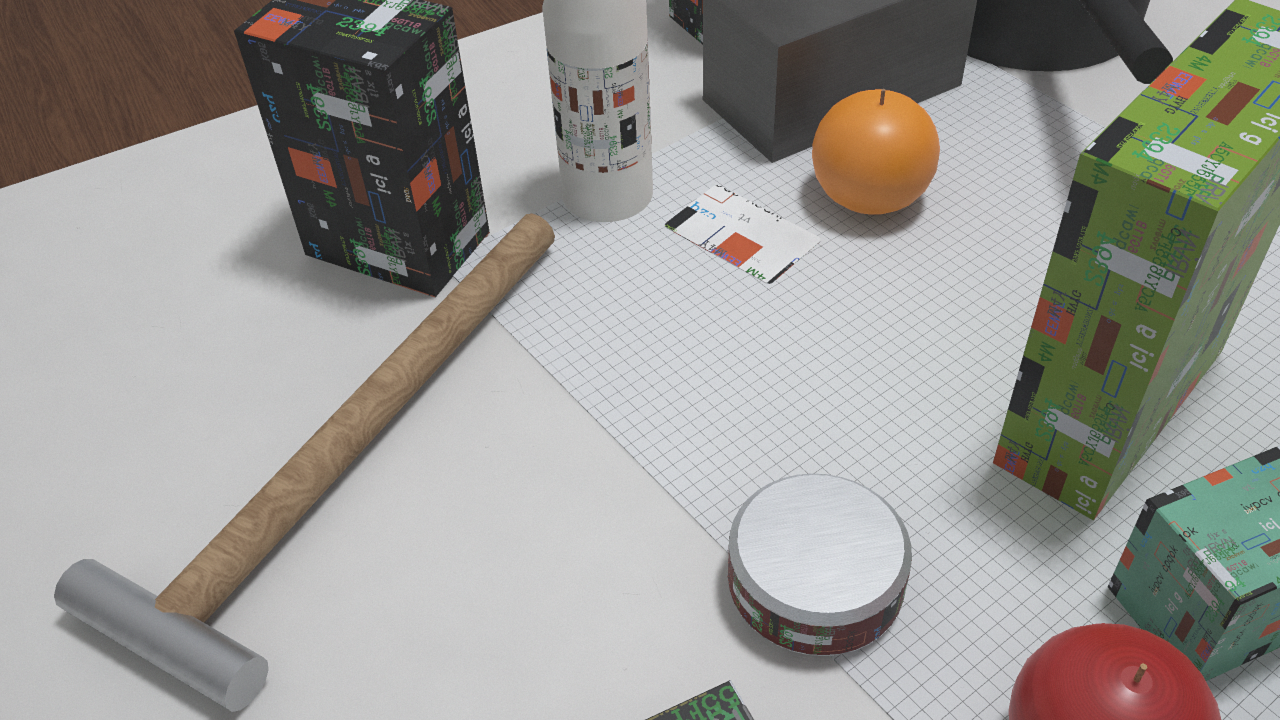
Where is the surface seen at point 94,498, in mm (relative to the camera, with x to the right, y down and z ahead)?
(-289, 73, 644)

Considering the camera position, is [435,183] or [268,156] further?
[268,156]

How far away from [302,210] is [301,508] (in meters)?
0.209

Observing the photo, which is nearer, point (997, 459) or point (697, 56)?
point (997, 459)

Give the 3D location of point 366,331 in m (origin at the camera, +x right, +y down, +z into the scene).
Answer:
(-0.163, -0.017, 0.722)

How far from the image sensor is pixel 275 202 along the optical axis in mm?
808

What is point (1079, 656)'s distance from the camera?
18.98 inches

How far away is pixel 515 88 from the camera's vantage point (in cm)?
88.8

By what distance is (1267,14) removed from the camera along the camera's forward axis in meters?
0.552

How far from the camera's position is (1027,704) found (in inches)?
19.17

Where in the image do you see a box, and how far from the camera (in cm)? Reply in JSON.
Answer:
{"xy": [1150, 263], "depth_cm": 49.7}

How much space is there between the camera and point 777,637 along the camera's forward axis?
0.558m

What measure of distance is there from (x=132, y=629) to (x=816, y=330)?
39.4 cm

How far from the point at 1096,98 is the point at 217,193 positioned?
2.002 feet

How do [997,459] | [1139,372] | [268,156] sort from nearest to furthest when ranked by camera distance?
[1139,372], [997,459], [268,156]

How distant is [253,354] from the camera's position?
0.713 m

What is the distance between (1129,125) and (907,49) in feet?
1.094

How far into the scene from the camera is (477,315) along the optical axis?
2.309 ft
